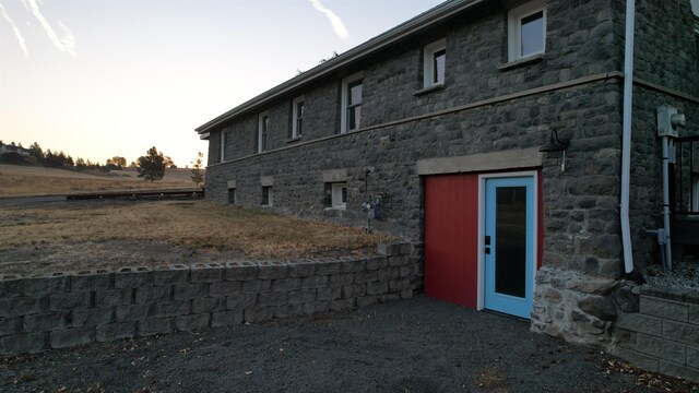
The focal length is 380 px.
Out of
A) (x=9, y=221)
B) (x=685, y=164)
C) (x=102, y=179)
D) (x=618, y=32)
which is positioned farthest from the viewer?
(x=102, y=179)

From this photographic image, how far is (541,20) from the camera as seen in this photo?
6383 millimetres

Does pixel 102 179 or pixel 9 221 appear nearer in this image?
pixel 9 221

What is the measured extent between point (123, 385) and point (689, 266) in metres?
7.62

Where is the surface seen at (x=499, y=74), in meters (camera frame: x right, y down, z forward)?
(2.58, -2.10, 6.60)

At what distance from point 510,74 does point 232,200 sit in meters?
14.9

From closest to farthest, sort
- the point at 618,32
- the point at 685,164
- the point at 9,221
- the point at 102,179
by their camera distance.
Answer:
1. the point at 618,32
2. the point at 685,164
3. the point at 9,221
4. the point at 102,179

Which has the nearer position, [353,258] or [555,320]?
[555,320]

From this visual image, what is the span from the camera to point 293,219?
12297 millimetres

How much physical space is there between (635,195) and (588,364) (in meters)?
2.51

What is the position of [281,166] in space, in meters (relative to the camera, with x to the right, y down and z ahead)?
(-2.46, -1.08, 13.80)

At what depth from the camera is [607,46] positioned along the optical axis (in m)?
5.28

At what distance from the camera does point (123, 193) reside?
977 inches

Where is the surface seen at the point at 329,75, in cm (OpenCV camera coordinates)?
(-59, -351, 1116)

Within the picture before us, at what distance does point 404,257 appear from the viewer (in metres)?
7.71

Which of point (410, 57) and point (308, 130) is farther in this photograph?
point (308, 130)

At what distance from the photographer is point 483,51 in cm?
692

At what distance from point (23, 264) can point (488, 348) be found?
7.17m

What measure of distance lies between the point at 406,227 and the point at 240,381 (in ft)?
16.6

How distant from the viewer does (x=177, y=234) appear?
31.1 ft

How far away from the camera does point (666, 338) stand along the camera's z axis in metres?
4.43

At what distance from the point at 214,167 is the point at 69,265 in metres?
14.9

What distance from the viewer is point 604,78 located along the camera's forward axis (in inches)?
206
